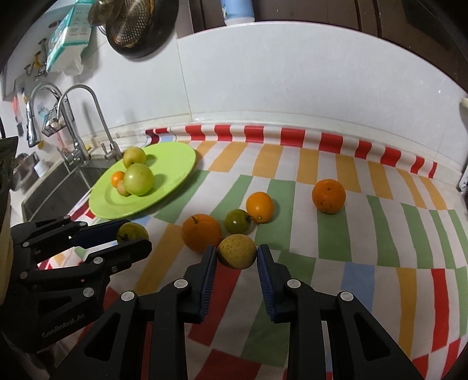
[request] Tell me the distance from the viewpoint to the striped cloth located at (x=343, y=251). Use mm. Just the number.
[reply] 162
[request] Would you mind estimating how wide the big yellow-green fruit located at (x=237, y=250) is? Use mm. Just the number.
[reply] 26
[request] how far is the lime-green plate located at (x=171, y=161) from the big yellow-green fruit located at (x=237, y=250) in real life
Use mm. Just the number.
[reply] 265
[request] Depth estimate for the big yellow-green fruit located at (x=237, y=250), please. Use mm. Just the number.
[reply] 113
